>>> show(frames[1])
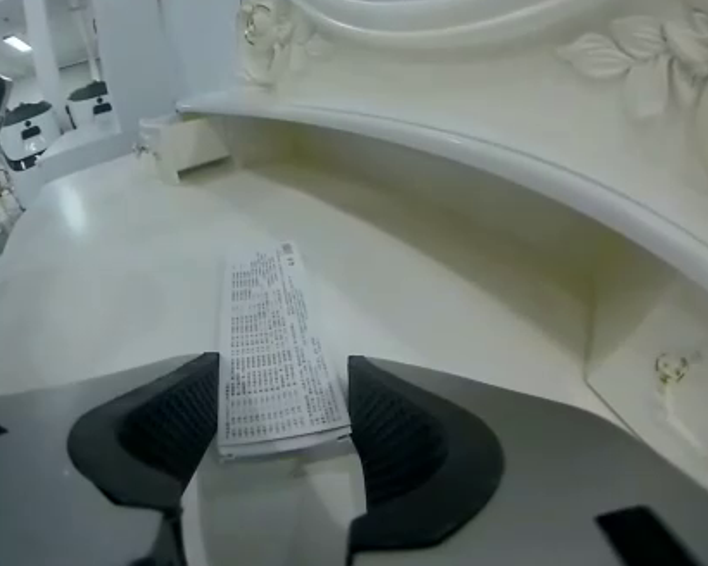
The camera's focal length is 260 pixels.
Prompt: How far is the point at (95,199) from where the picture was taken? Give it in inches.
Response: 8.8 inches

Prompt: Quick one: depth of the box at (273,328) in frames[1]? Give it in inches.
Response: 5.2 inches

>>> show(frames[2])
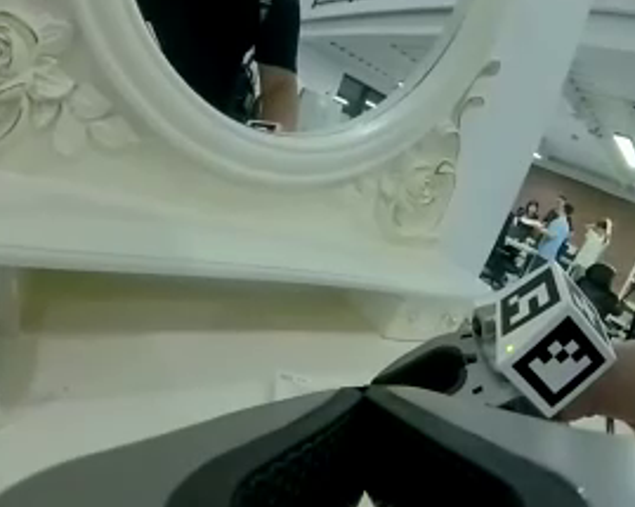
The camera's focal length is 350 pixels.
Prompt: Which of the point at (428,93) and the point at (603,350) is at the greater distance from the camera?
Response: the point at (428,93)

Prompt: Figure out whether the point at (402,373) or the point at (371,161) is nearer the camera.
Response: the point at (402,373)

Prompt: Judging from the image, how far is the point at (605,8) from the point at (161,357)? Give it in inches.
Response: 125.0 inches

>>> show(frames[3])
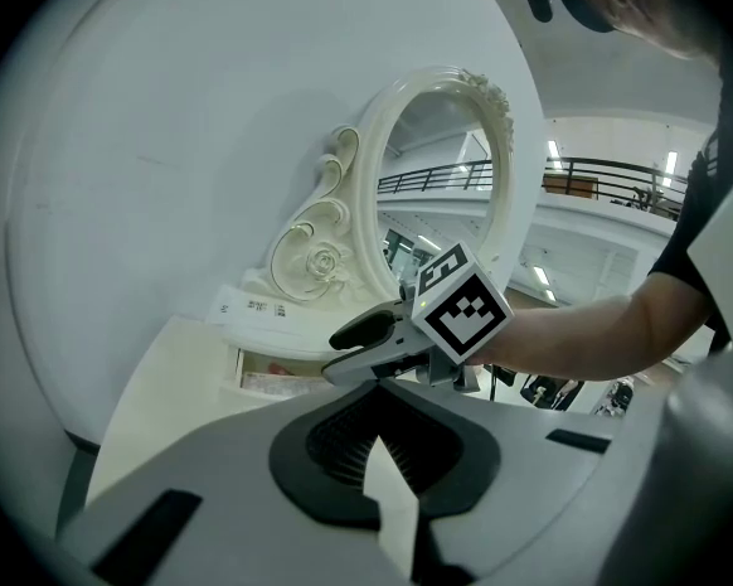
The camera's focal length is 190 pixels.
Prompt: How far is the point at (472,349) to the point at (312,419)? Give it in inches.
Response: 5.6 inches

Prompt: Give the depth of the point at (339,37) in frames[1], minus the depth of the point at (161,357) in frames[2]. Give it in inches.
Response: -3.5 inches

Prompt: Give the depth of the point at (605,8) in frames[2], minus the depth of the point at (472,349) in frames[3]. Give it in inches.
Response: 62.0 inches

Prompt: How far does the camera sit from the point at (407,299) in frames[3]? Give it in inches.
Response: 8.1 inches

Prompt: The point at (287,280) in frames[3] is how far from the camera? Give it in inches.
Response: 12.4 inches

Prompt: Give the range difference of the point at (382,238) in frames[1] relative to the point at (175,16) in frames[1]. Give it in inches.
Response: -8.3 inches

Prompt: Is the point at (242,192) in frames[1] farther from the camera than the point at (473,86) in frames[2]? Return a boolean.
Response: false

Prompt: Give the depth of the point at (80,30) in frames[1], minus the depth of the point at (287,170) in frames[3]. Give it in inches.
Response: 29.3 inches

